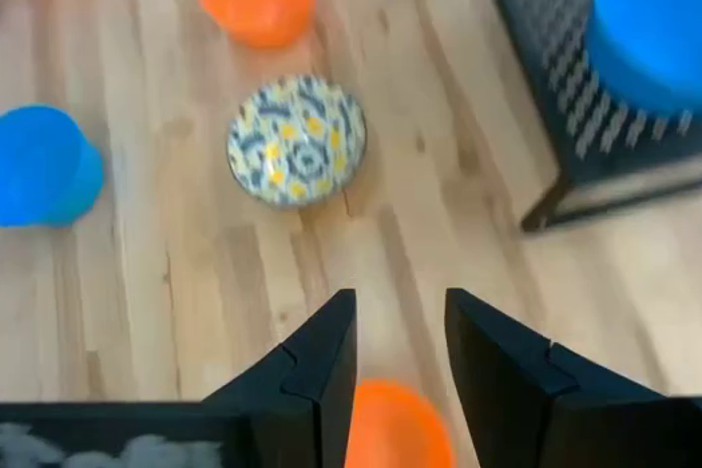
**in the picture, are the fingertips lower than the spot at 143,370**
No.

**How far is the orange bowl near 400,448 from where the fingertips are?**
0.281 m from the fingertips.

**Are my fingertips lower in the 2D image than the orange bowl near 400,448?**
No.

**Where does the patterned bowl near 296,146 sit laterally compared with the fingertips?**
Looks like 0.081 m left.

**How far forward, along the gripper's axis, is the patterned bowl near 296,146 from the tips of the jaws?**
0.324 m.

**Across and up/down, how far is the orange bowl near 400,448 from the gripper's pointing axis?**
Go 0.014 m right and 0.223 m down.

